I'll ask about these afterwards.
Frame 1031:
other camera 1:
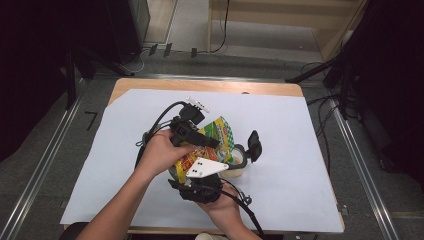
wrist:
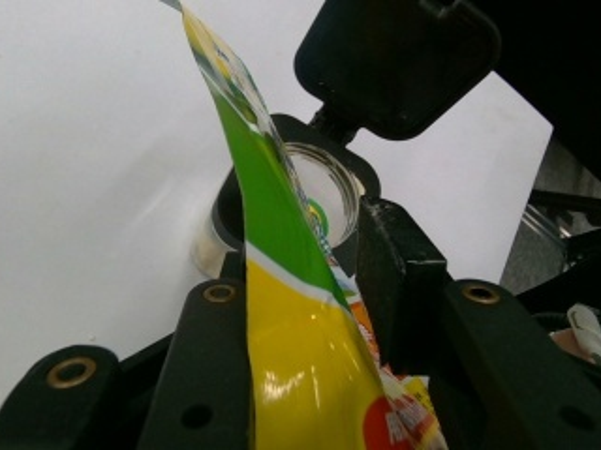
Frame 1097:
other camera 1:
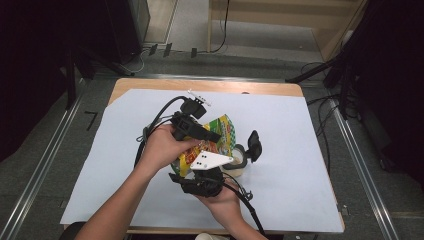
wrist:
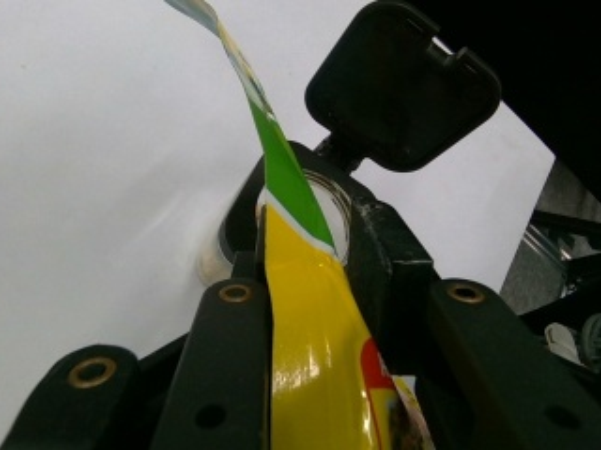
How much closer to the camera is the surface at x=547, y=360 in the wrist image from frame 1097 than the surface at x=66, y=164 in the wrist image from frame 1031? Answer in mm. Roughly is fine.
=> 175 mm
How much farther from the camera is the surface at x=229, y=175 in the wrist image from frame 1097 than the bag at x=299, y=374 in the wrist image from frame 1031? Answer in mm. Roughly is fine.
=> 222 mm
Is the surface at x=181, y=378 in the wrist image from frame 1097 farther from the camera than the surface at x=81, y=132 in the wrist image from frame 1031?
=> nope
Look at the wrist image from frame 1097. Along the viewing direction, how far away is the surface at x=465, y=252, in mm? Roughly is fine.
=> 354 mm
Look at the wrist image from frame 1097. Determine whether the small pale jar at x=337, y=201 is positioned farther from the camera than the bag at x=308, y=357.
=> yep
